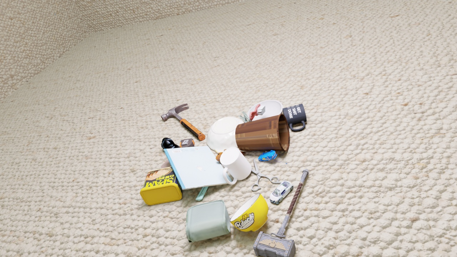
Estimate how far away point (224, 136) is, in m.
1.283
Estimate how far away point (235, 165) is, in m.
1.059
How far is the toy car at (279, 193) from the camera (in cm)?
100.9
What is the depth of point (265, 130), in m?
1.116
